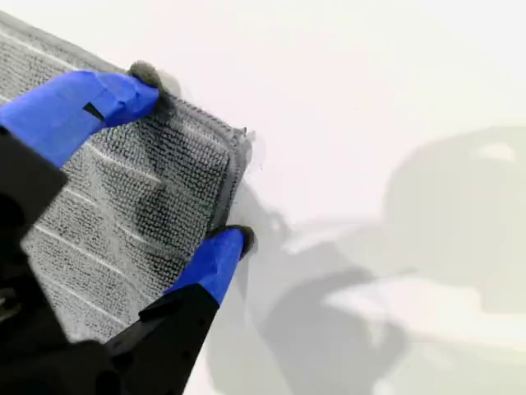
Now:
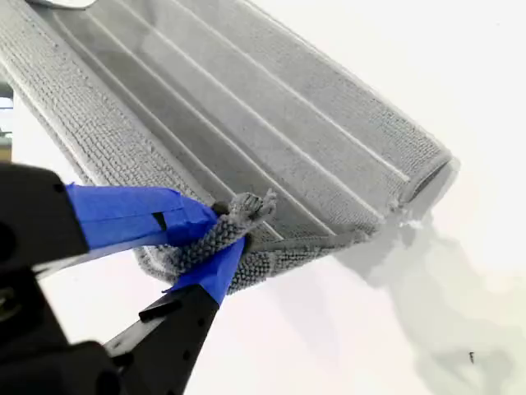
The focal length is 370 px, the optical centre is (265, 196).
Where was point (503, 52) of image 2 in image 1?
out of view
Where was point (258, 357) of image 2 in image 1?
out of view
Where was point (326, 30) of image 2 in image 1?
out of view
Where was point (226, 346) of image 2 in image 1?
out of view
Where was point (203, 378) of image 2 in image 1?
out of view
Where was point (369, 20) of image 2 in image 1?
out of view
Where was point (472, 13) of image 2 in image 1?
out of view
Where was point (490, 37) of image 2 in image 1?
out of view
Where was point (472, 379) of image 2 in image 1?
out of view
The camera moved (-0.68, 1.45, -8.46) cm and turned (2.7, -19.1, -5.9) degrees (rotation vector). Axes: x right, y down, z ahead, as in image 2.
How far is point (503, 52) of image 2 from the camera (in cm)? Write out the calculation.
Match in image 1: out of view, so can't triangulate
Estimated depth ~ 16.8 cm
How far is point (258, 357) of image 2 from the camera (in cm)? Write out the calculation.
Match in image 1: out of view, so can't triangulate
Estimated depth ~ 31.1 cm
